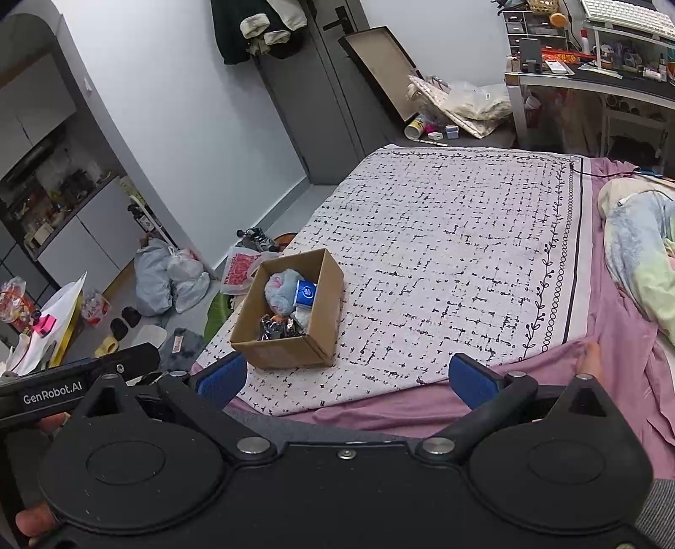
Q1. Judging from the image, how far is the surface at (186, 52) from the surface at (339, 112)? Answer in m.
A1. 0.91

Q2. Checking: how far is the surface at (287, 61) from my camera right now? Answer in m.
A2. 1.42

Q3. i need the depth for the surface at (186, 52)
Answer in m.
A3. 1.14

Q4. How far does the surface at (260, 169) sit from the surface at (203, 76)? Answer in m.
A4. 0.67

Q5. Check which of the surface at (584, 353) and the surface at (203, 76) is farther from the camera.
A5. surface at (203, 76)

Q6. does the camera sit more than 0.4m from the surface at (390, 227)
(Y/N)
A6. Y

